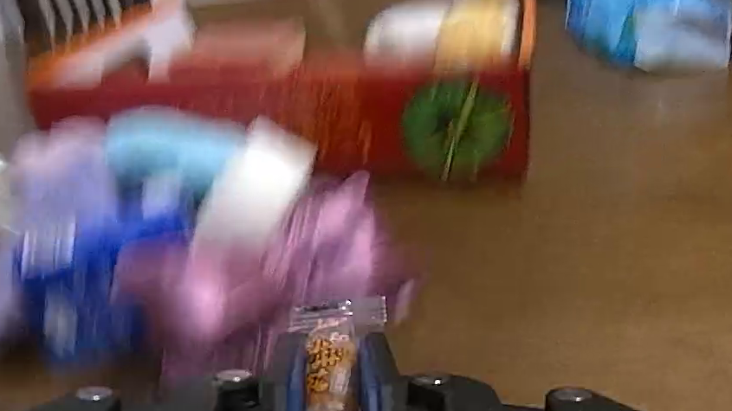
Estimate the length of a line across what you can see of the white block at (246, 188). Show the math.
Real size: about 3.5 cm
Edge pixels: (220, 170), (287, 215)
Apparent size = sqrt((287 - 220)^2 + (215 - 170)^2) = 81 px
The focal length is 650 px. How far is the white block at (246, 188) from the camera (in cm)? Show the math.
Depth = focal length * real size / apparent size = 650 * 3.5 / 81 = 28.1 cm
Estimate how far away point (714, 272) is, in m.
0.247
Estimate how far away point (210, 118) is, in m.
0.364
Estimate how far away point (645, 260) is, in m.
0.263
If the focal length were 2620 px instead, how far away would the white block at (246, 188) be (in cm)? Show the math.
Depth = focal length * real size / apparent size = 2620 * 3.5 / 81 = 113.2 cm
